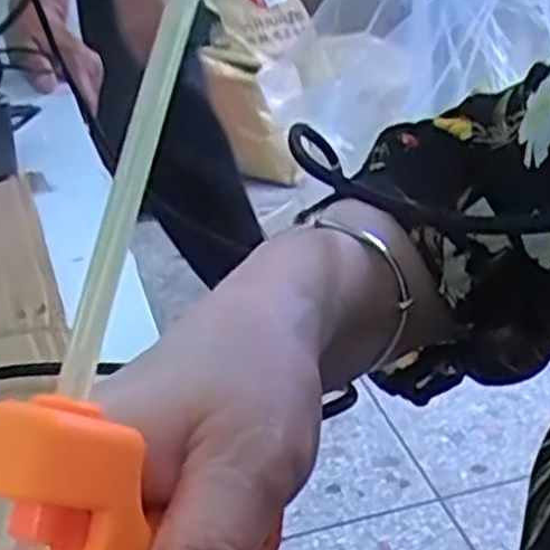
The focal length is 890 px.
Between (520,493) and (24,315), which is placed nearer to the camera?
(24,315)

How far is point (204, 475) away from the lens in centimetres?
20.3

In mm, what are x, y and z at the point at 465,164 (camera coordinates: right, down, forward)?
(76, -44, 351)

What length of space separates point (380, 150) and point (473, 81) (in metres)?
1.574

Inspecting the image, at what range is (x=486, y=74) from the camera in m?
1.883

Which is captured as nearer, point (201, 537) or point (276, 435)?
point (201, 537)

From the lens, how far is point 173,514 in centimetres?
19.7

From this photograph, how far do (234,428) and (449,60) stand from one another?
1.758 meters

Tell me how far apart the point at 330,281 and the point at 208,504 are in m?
0.099

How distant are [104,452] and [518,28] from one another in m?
1.996

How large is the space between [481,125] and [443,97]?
5.138ft

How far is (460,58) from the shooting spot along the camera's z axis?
1854 mm

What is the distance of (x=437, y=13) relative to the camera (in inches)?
73.14

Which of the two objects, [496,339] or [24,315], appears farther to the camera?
[24,315]

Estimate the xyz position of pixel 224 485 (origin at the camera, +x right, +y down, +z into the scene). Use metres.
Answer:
(-0.012, 0.048, 0.202)

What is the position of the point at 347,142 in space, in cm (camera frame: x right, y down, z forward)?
(16.0, -29.3, 197.6)

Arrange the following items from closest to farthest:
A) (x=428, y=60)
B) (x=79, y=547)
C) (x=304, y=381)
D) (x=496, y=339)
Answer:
(x=79, y=547), (x=304, y=381), (x=496, y=339), (x=428, y=60)

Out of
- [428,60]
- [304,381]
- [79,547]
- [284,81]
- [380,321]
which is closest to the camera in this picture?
[79,547]

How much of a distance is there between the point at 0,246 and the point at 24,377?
13.9cm

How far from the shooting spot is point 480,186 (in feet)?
1.116

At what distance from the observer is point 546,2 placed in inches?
72.91

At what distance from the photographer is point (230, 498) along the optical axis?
20.0 centimetres

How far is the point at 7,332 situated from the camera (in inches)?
15.82
